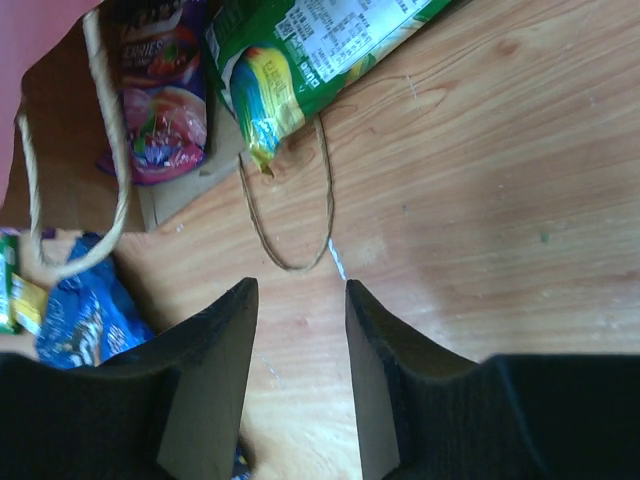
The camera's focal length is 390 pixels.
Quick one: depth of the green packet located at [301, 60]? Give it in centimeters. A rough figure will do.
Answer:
Around 20 cm
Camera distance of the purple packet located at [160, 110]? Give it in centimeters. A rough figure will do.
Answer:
Around 28 cm
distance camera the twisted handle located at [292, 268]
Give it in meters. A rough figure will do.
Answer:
Around 0.25 m
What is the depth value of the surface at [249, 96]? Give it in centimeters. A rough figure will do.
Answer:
Around 22 cm
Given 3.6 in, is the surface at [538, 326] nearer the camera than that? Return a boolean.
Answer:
False
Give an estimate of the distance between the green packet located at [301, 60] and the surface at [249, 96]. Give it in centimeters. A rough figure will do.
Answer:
Around 4 cm
